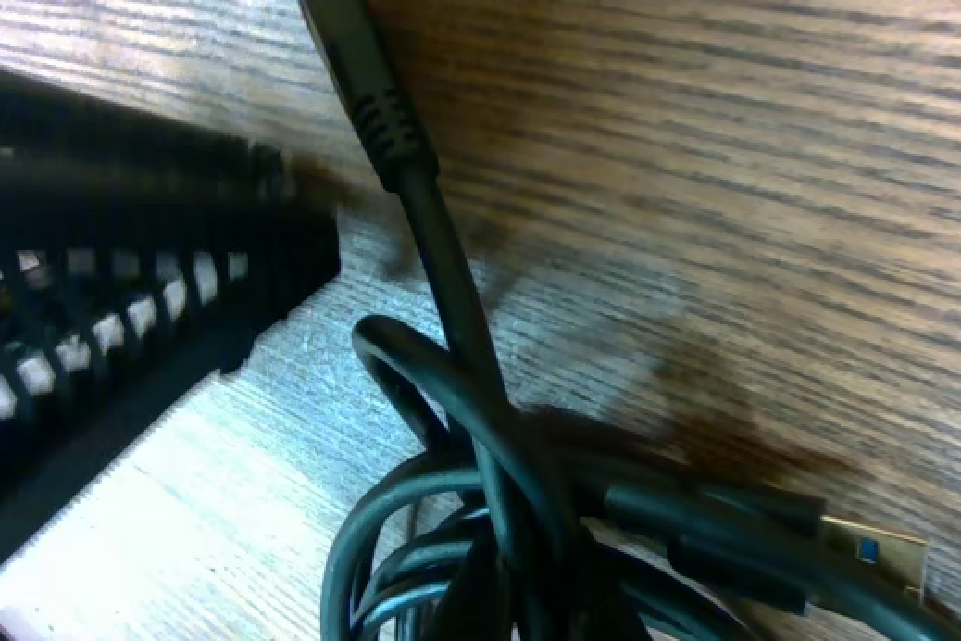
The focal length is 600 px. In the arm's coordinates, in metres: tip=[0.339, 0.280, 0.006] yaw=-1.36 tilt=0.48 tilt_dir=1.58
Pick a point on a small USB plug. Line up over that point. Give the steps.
Small USB plug: at (891, 553)
Where the gripper would land: (583, 493)
Offset right in the picture ≈ 0.048 m
Offset up in the picture ≈ 0.006 m (as if seen from straight overhead; perspective puts the point's pixel below the landing spot)
Picture right, in the arm's axes = (cos(yaw), sin(yaw)) = (cos(-1.36), sin(-1.36)) = (0.209, -0.978)
Picture up, in the arm's axes = (-sin(yaw), cos(yaw)) = (0.978, 0.209)
Move = offset right × picture right + offset up × picture up = 0.048 × (0.209, -0.978) + 0.006 × (0.978, 0.209) = (0.016, -0.046) m
Goal = tip + move = (0.339, 0.280) + (0.016, -0.046) = (0.355, 0.234) m
Length of the move = √(0.016² + (-0.046)²) = 0.049 m
Lined up before the move (within 0.02 m)? 0.049 ≥ 0.02, so no
